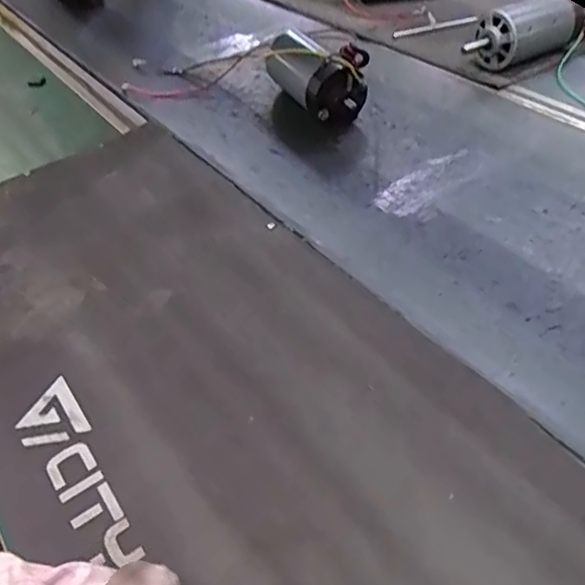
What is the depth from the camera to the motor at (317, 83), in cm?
81.9
